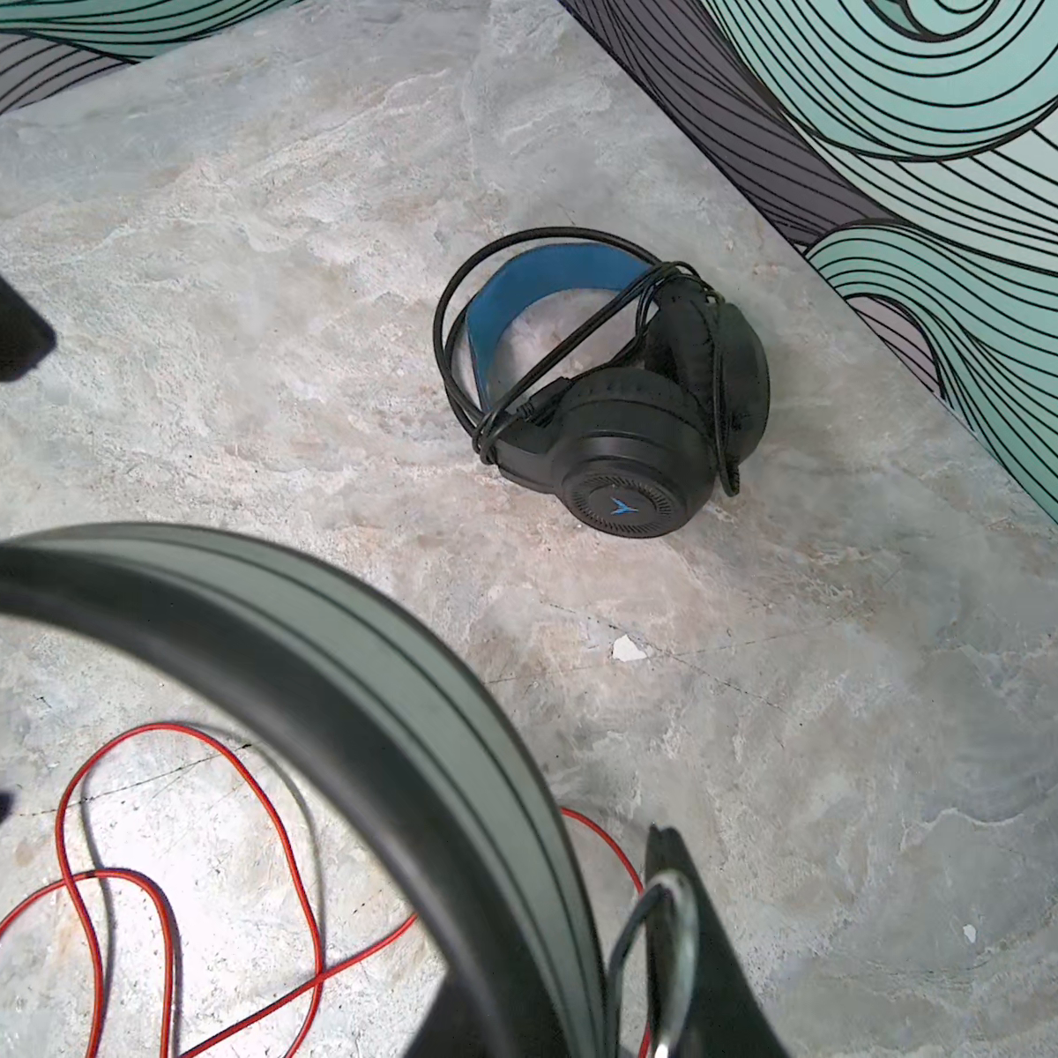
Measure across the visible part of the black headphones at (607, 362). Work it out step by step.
Real size ≈ 16.3 cm
Opposite edges: (534, 489), (665, 262)
Apparent size = sqrt((665 - 534)^2 + (489 - 262)^2) = 262 px
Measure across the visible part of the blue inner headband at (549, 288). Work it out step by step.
Real size ≈ 11.6 cm
Opposite edges: (470, 354), (602, 244)
Apparent size = sqrt((602 - 470)^2 + (354 - 244)^2) = 172 px
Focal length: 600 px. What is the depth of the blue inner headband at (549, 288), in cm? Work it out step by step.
Distance = focal length * real size / apparent size = 600 * 11.6 / 172 = 40.5 cm
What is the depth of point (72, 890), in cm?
28.8
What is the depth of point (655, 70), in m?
0.53
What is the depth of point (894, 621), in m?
0.40
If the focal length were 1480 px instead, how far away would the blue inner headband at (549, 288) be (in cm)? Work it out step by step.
Distance = focal length * real size / apparent size = 1480 * 11.6 / 172 = 99.8 cm
